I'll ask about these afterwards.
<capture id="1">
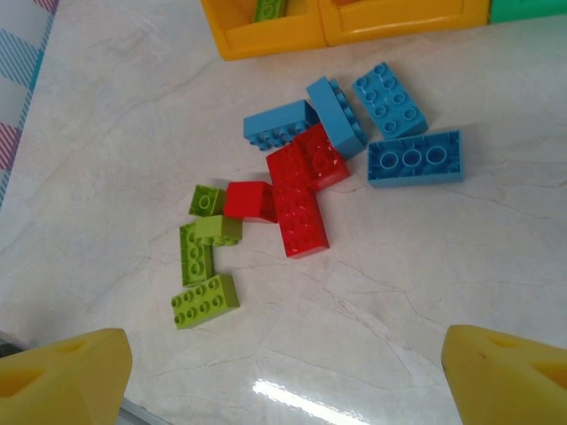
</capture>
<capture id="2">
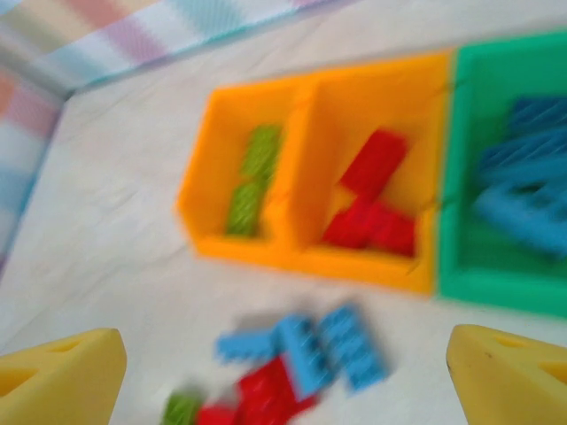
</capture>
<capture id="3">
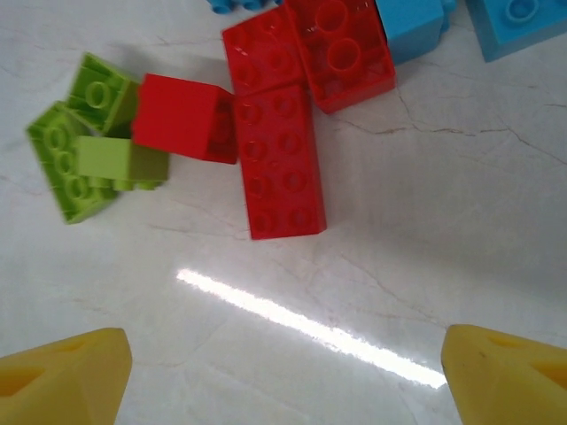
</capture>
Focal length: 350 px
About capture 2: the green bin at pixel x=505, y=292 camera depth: 22.3 cm
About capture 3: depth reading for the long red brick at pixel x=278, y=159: 15.0 cm
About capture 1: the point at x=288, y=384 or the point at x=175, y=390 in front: the point at x=288, y=384
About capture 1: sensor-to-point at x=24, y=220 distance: 56.9 cm
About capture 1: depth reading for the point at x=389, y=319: 25.2 cm
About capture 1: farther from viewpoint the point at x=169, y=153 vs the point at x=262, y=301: the point at x=169, y=153
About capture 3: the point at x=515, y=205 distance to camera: 13.9 cm
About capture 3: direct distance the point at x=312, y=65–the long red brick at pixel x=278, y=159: 4.1 cm
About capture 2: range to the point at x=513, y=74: 25.1 cm
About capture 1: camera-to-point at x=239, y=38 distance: 33.9 cm
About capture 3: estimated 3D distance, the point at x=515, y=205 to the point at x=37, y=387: 16.2 cm
